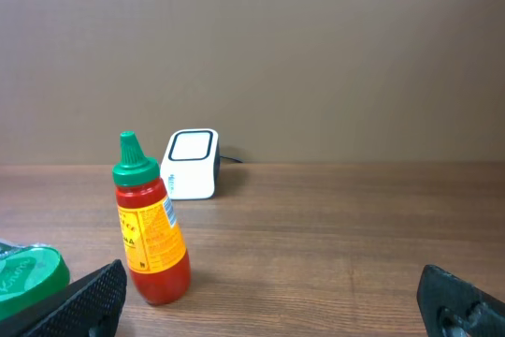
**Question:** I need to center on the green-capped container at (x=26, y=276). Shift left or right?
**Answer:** left

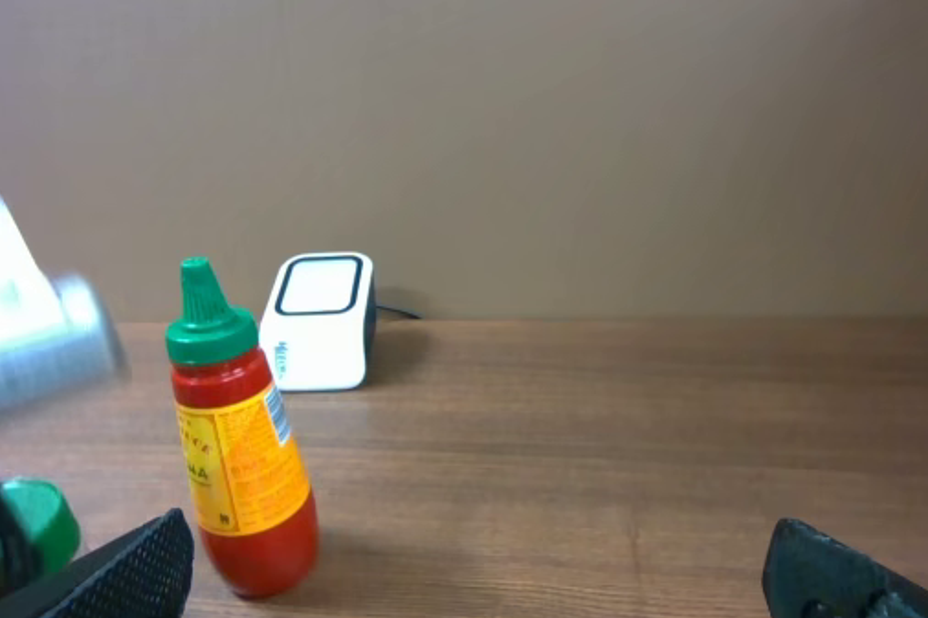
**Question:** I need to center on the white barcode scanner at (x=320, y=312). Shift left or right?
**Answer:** left

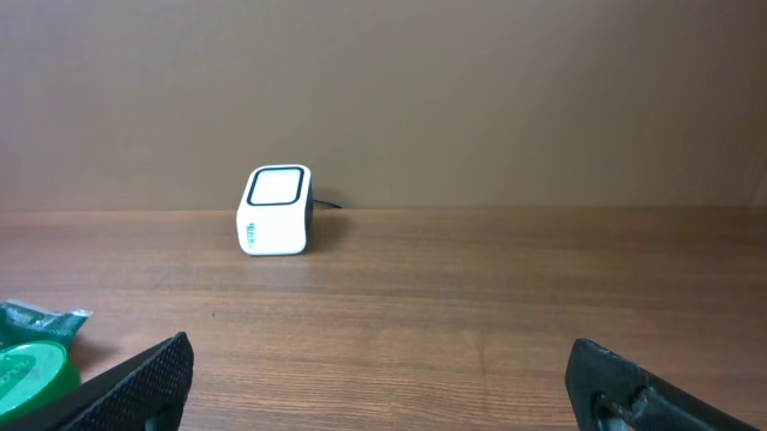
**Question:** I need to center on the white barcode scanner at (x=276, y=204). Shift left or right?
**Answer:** left

